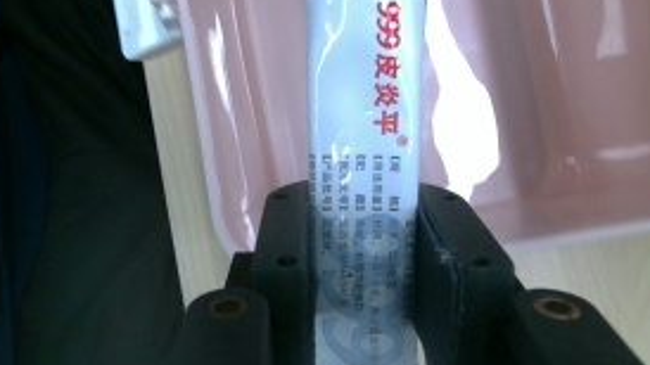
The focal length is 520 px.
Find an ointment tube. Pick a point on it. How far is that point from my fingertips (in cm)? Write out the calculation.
Where the fingertips would meet: at (355, 223), depth ≈ 11.2 cm
Ointment tube: at (364, 266), depth ≈ 9.4 cm
Ahead = object depth - fingertip depth = 9.4 - 11.2 = -1.8 cm
Right of the fingertips ≈ 0.0 cm
Down from the fingertips ≈ 0.7 cm
Straight-line distance = √(ahead² + right² + down²) = √((-1.8)² + 0.0² + 0.7²) = 1.9 cm
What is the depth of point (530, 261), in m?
0.274
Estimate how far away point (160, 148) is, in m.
0.287
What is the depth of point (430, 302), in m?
0.087
